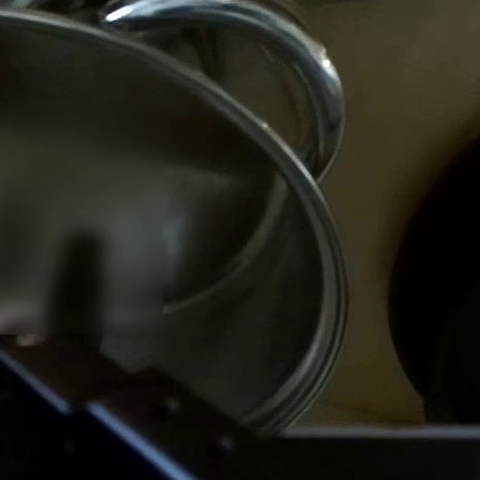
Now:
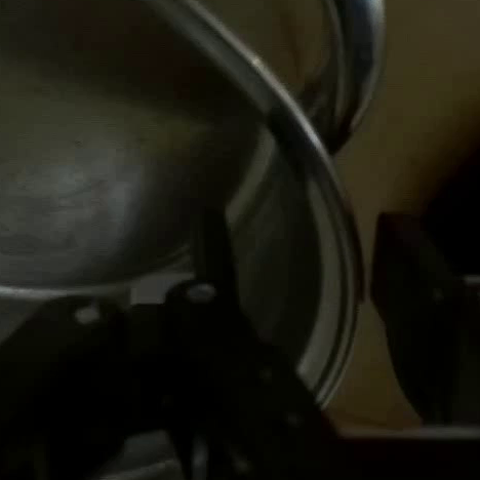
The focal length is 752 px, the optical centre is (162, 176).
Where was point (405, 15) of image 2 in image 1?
[374, 86]
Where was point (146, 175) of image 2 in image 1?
[190, 216]
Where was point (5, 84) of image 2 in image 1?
[81, 154]
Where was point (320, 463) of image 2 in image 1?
on the gripper
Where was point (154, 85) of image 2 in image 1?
[193, 147]
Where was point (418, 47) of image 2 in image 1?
[388, 105]
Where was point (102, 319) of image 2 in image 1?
on the gripper
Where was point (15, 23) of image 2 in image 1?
[88, 108]
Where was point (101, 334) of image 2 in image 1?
on the gripper
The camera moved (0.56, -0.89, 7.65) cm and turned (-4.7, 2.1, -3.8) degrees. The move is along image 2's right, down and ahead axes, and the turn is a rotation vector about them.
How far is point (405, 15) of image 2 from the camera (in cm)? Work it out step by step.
In image 1: (374, 86)
Lens distortion: small
Without the rotation = (374, 86) rotated by (4.7, -2.1, 3.8) degrees = (355, 37)
Parallax in x = 355 − 405 = -50 px
Pixels from centre = 355 − 162 = 193 px
Depth = (focal length × move right − pixels from centre × move ahead) / parallax = (752 × 0.56 − 193 × 7.65) / (-50) = (421.12 − 1476.45) / (-50) = -1055.33 / (-50) = 21.1 cm
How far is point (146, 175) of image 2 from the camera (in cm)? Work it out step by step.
In image 1: (190, 216)
Lens distortion: small
Without the rotation = (190, 216) rotated by (4.7, -2.1, 3.8) degrees = (162, 155)
Parallax in y = 155 − 175 = -20 px
Pixels from centre = 155 − 176 = -21 px
Depth = (focal length × move down − pixels from centre × move ahead) / parallax = (752 × (-0.89) − (-21) × 7.65) / (-20) = (-669.28 − (-160.65)) / (-20) = -508.63 / (-20) = 25.4 cm
